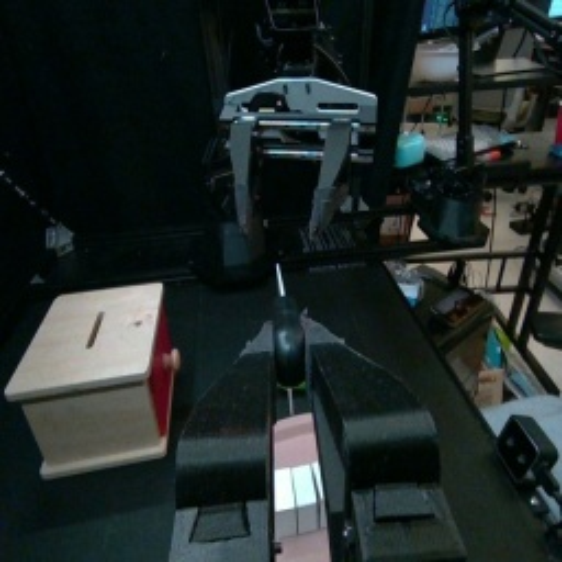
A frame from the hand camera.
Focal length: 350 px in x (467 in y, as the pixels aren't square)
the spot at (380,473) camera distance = 3 inches.
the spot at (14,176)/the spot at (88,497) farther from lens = The spot at (14,176).
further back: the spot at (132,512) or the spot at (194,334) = The spot at (194,334).
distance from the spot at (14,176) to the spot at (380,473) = 33 inches.
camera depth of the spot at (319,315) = 24 inches.
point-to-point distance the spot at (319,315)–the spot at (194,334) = 8 inches.
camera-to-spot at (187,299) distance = 25 inches.
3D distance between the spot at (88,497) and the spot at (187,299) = 12 inches.
